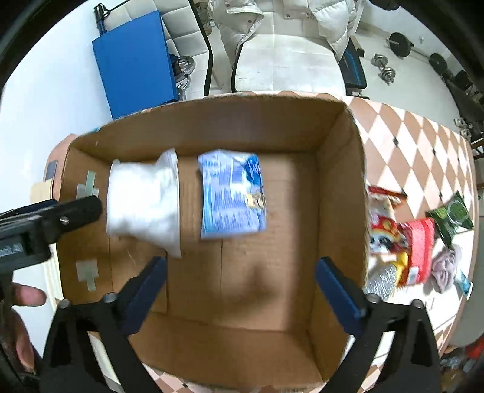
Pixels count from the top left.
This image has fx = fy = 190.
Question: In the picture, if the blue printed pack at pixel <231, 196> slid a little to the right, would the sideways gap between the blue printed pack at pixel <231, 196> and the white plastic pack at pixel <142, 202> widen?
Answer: yes

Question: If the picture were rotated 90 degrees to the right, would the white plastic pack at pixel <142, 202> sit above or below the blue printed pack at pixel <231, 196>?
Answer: above

